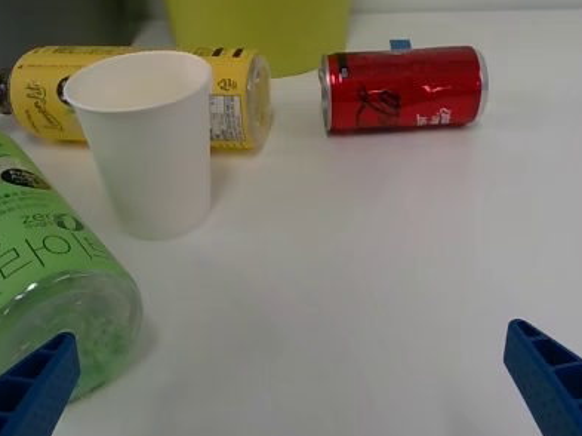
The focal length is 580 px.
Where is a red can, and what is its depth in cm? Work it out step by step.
Position in the image: (403, 89)
Opposite edges: (321, 95), (486, 84)
Size in the image = √((486 - 321)² + (95 - 84)²) = 165 px
True size ≈ 10.7 cm
Depth = focal length · true size / size in the image = 580 · 10.7 / 165 = 37.6 cm
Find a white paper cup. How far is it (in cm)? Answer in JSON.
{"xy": [147, 141], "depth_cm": 26.7}
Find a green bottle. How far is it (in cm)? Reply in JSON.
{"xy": [17, 260], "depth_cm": 20.1}
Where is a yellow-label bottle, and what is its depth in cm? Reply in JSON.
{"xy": [42, 86], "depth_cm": 36.8}
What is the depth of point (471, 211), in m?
0.320
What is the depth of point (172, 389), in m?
0.230
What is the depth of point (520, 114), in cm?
41.5
